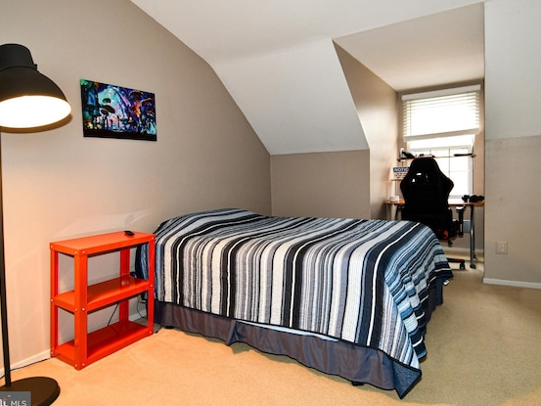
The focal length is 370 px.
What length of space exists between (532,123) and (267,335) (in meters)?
2.96

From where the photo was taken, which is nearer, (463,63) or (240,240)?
(240,240)

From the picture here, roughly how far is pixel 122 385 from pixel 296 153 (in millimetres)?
3153

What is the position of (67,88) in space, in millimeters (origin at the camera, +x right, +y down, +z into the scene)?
(-1289, -729, 2367)

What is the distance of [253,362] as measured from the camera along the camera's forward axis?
2151mm

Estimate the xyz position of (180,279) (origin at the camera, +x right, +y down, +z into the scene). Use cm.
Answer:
(-62, 52, 253)

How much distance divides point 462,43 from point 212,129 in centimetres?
241

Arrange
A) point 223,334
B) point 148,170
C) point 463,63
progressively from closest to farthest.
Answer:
point 223,334
point 148,170
point 463,63

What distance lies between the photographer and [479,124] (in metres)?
4.56

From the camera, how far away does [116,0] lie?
2.65m

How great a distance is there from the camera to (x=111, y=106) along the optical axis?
260cm

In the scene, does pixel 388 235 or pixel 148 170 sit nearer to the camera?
pixel 388 235

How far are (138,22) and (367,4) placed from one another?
169 centimetres

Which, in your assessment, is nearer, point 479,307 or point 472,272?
point 479,307

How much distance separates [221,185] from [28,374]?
2154 mm

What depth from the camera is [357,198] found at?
4.19 m

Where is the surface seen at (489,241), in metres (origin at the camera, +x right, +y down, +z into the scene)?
(2.11, 0.37, 3.51)

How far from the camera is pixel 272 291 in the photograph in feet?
6.99

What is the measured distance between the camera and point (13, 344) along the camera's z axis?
6.95ft

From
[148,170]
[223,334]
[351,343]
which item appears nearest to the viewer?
[351,343]

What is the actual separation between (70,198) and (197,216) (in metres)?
0.92

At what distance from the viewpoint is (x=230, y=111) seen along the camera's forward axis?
3.84 meters

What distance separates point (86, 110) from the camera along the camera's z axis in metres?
2.46
